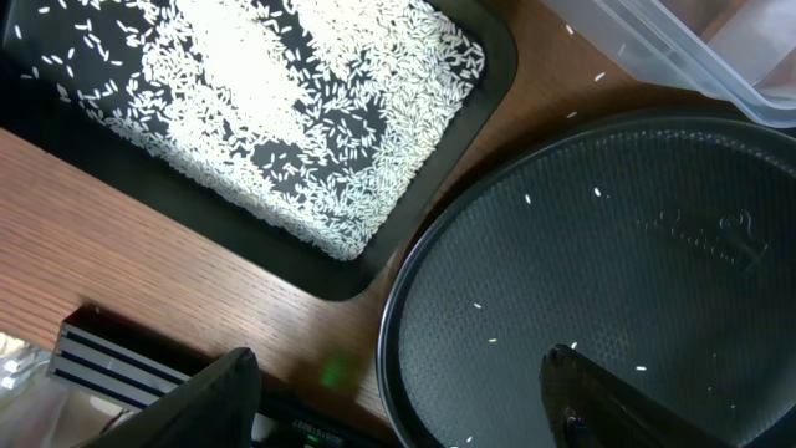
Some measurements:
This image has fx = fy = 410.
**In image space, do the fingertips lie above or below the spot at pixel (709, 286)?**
below

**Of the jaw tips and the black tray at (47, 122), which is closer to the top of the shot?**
the black tray at (47, 122)

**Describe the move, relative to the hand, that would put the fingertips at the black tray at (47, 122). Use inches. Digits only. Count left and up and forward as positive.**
[8.3, 0.8, 6.7]

